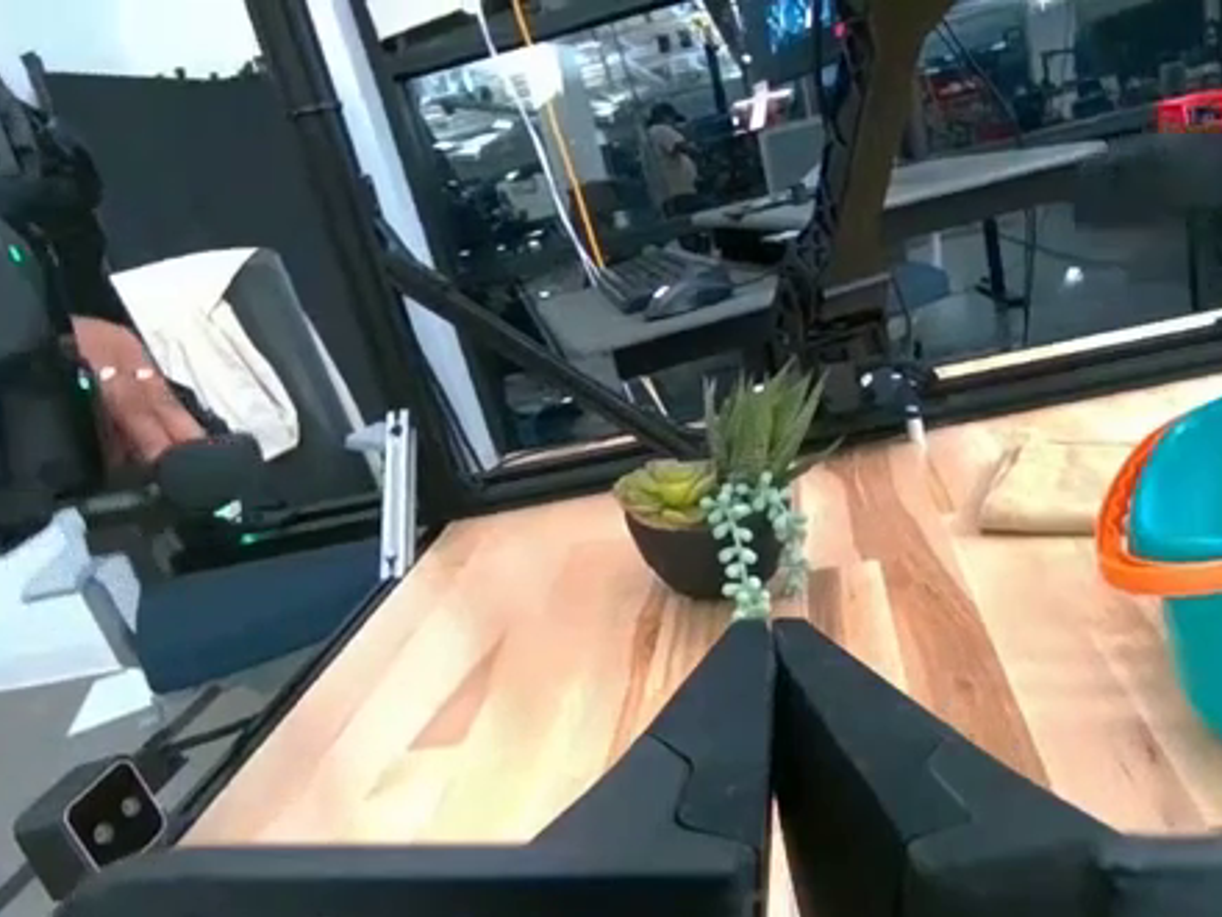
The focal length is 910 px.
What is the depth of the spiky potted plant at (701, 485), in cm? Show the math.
True size ≈ 10.5 cm
Endpoints: (621, 479), (793, 492)
Size in pixels = √((793 - 621)² + (492 - 479)²) = 172 px
Depth = focal length × true size / size in pixels = 910 × 10.5 / 172 = 55.6 cm
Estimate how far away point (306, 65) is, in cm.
69.2
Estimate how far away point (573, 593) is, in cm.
60.8
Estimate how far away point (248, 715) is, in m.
0.548
